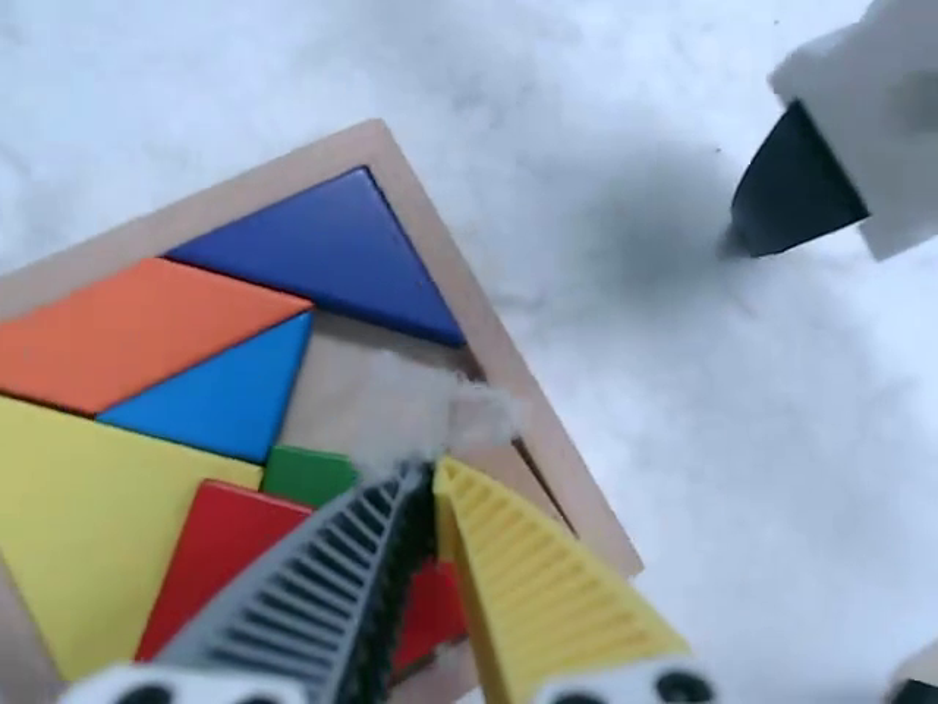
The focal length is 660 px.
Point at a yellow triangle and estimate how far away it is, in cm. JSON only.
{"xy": [90, 514], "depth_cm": 12.9}
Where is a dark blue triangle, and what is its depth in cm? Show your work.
Location: (345, 241)
Edges: (314, 303), (358, 168)
Size in the image = √((358 - 314)² + (303 - 168)²) = 142 px
Real size ≈ 3.4 cm
Depth = focal length · real size / size in the image = 660 · 3.4 / 142 = 15.8 cm
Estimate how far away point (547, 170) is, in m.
0.17
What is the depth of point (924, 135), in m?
0.10
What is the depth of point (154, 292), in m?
0.14
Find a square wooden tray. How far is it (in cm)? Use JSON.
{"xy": [507, 393], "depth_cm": 15.0}
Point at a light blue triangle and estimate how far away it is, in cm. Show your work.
Location: (227, 396)
Edges: (203, 362), (253, 461)
Size in the image = √((253 - 203)² + (461 - 362)²) = 111 px
Real size ≈ 2.3 cm
Depth = focal length · real size / size in the image = 660 · 2.3 / 111 = 13.7 cm
